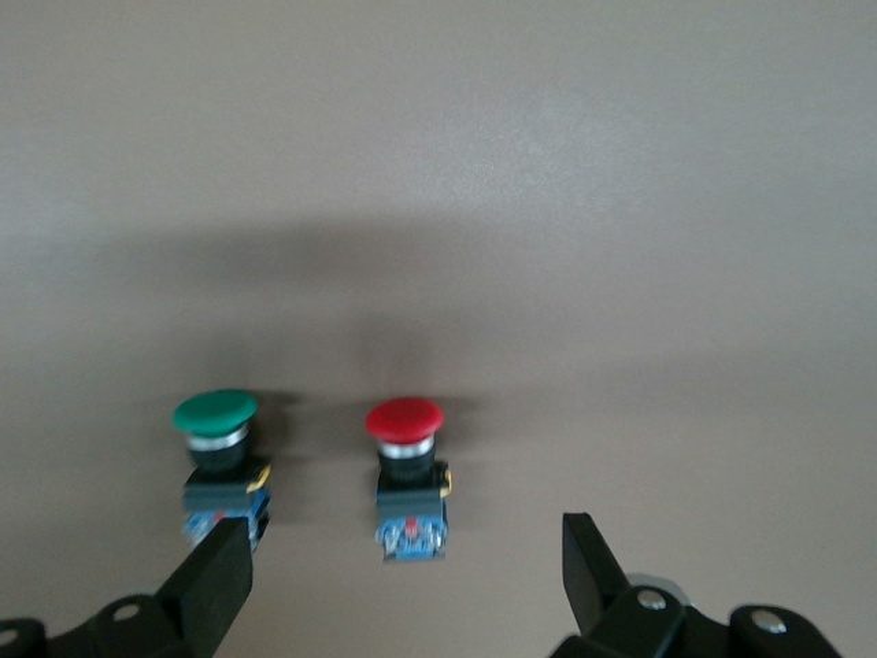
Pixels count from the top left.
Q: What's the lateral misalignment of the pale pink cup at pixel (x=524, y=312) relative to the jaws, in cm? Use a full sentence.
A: I don't see the pale pink cup anywhere in the frame.
Q: Is the arm lined up on the red button at pixel (x=406, y=473), give or take 1 centimeter? True or false?
A: false
